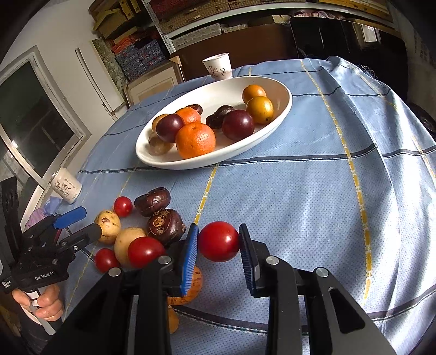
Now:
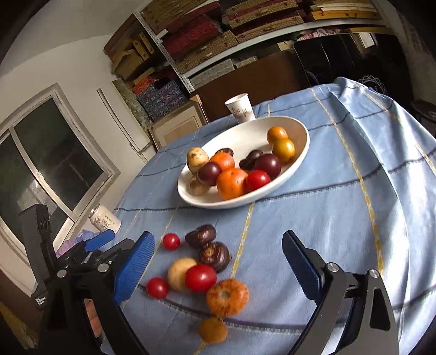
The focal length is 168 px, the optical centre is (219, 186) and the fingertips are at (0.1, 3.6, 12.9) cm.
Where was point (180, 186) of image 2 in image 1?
[139, 143]
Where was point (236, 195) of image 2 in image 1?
[196, 153]
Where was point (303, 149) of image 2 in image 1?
[283, 111]
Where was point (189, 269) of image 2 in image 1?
[132, 242]
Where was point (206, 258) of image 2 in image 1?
[154, 228]
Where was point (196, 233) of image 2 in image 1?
[146, 197]
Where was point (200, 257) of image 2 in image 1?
[148, 228]
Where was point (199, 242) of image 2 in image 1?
[148, 208]
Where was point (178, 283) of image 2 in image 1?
[123, 257]
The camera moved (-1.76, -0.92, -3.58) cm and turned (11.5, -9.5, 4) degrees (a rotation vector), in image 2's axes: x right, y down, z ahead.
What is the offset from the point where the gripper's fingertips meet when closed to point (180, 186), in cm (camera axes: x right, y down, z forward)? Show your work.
Same point in image 1: (139, 143)
Lens distortion: too large to triangulate
Depth ≈ 31.1 cm
Right of the camera = (x - centre x) · depth / focal length = (180 - 219) · 31.1 / 168 = -7.2 cm
Down from the camera = (y - centre y) · depth / focal length = (186 - 186) · 31.1 / 168 = 0.0 cm
Offset = (right, down, depth) - fingertips = (-7.2, 0.0, 31.1) - (0.1, 3.6, 12.9) = (-7.3, -3.6, 18.2) cm
Between the fingers? no
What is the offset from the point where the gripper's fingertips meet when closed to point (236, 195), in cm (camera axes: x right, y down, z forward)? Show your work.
Same point in image 1: (196, 153)
Lens distortion: small
Corrected for the turn = (196, 153) rotated by (-11.5, 9.5, -4) degrees = (223, 188)
Disparity in x = 223 - 236 = -13 px
Pixels from centre = 223 - 219 = 4 px
Depth = (focal length · move right - pixels from centre · move ahead) / disparity = (168 · (-1.76) - 4 · (-3.58)) / (-13) = (-295.68 - (-14.32)) / (-13) = -281.36 / (-13) = 21.6 cm
Right of the camera = (x - centre x) · depth / focal length = (236 - 219) · 21.6 / 168 = 2.2 cm
Down from the camera = (y - centre y) · depth / focal length = (195 - 186) · 21.6 / 168 = 1.2 cm
Offset = (right, down, depth) - fingertips = (2.2, 1.2, 21.6) - (0.1, 3.6, 12.9) = (2.1, -2.4, 8.7) cm
Between the fingers? no
